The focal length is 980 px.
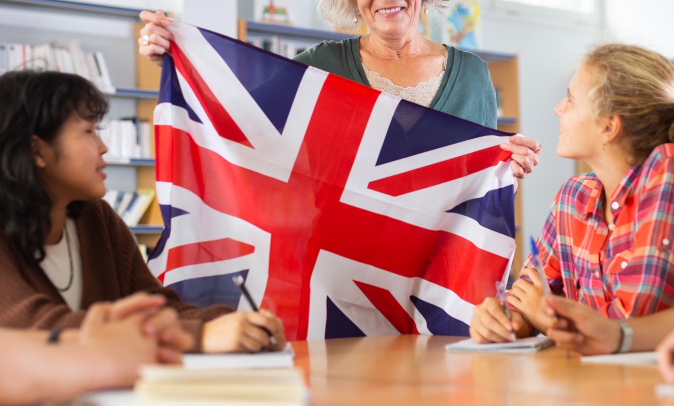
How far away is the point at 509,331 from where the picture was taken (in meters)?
2.05

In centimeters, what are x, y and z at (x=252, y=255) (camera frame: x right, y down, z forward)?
(-22, 14, 254)

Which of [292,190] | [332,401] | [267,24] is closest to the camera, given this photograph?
[332,401]

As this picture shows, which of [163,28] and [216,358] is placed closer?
[216,358]

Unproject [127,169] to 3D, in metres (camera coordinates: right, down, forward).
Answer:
(-1.32, -0.21, 6.27)

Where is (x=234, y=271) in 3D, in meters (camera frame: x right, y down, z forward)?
(-0.26, 0.17, 2.53)

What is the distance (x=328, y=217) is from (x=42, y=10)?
4086mm

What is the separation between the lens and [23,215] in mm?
1929

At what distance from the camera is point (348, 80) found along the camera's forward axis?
2.67m

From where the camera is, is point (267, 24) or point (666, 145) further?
point (267, 24)

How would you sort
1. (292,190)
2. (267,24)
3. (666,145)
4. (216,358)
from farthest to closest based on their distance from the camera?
(267,24)
(292,190)
(666,145)
(216,358)

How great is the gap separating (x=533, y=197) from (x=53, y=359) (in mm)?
7318

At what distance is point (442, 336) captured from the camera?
2.39m

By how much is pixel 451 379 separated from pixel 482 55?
6.31 metres

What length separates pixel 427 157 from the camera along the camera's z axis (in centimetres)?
267

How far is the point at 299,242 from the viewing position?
254 cm

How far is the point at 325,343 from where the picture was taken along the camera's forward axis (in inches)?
87.3

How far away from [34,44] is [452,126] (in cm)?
402

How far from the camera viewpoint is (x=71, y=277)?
209cm

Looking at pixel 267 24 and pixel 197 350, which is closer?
pixel 197 350

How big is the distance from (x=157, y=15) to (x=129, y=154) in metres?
3.51

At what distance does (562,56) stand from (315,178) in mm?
6576

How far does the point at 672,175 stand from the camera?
83.7 inches
